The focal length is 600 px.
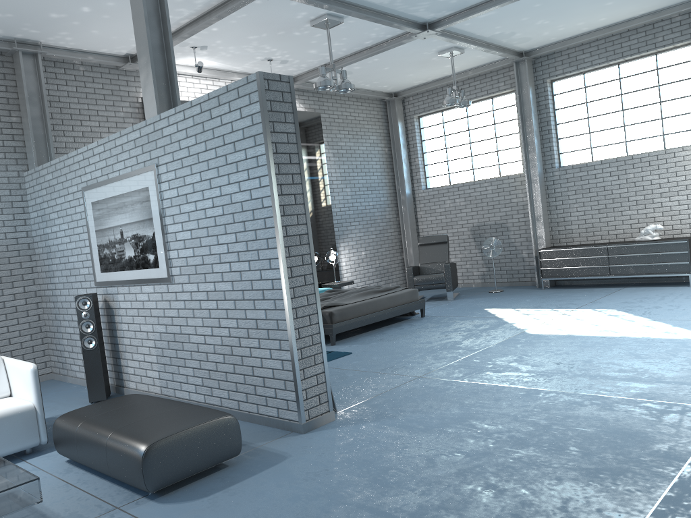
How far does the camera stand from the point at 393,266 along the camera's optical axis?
12101 millimetres

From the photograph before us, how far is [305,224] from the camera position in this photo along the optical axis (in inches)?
168

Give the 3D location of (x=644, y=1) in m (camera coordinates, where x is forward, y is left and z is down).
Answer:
(8.17, -4.09, -3.52)

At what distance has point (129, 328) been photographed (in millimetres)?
5735

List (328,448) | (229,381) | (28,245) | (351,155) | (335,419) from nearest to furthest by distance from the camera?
1. (328,448)
2. (335,419)
3. (229,381)
4. (28,245)
5. (351,155)

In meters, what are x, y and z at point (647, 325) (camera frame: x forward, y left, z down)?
(6.31, -3.18, 0.70)

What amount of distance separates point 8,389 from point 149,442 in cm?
215

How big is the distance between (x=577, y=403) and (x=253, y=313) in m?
2.36

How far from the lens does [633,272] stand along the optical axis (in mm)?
9010

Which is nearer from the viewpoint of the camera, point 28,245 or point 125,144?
point 125,144

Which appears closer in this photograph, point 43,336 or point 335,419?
point 335,419

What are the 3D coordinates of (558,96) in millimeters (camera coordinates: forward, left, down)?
(10198, -3628, -2766)

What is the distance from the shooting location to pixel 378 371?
5697 millimetres

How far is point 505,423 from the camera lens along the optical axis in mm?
3889

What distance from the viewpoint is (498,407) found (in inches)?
166

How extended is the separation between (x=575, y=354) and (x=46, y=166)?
586 centimetres

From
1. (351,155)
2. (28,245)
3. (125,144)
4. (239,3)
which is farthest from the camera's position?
(351,155)

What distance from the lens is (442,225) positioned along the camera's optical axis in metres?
11.9

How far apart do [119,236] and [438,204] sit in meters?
7.44

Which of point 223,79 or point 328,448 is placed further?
point 223,79

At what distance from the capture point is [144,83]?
201 inches

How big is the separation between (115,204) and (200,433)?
291cm

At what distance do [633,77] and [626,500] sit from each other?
837 centimetres
